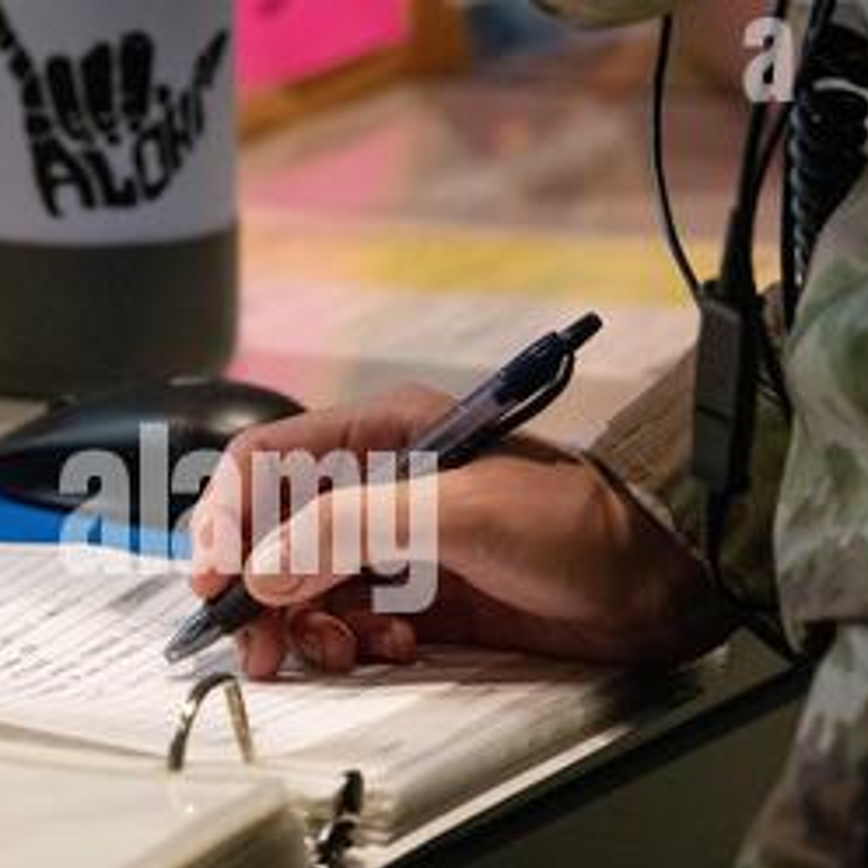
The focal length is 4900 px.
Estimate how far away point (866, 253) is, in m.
1.155
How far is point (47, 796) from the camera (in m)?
1.208
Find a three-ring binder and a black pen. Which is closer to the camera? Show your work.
Three-ring binder: pixel (180, 743), depth ≈ 122.7 cm
Black pen: pixel (439, 446), depth ≈ 135.2 cm
Comparison: 122.7 < 135.2
Answer: three-ring binder
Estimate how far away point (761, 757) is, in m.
1.381
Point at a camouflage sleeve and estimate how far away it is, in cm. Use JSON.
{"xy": [673, 488], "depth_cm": 134.1}
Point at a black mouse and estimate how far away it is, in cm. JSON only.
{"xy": [124, 439], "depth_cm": 150.1}
